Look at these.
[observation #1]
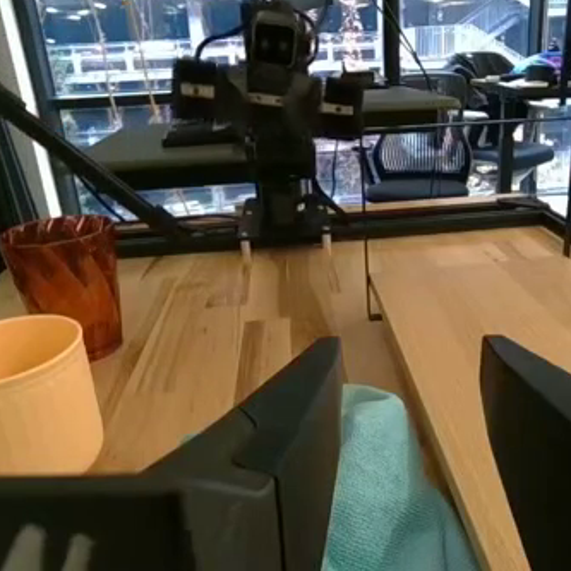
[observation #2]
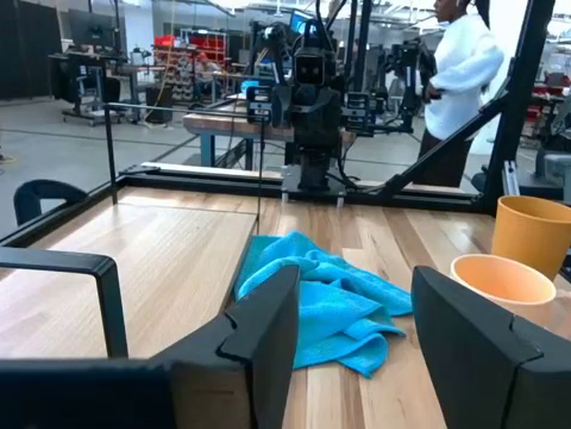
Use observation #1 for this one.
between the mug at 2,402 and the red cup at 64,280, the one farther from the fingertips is the red cup.
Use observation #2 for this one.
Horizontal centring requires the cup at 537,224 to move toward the left.
